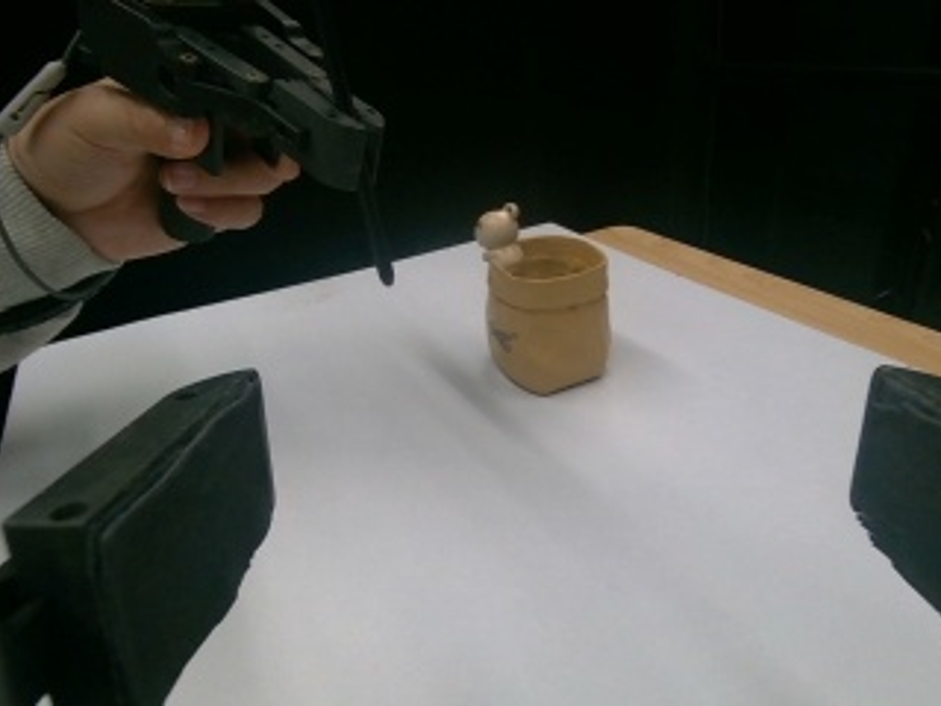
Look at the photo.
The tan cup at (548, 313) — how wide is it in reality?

about 7.1 centimetres

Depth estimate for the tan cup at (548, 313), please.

about 36.6 centimetres

